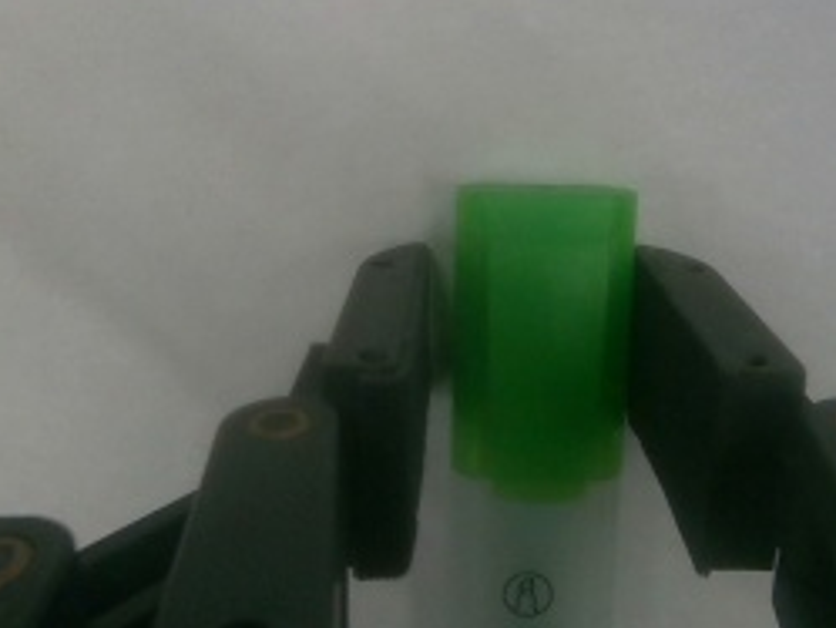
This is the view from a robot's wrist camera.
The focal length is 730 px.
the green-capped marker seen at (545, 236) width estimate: 20 mm
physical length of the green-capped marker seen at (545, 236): 37 mm
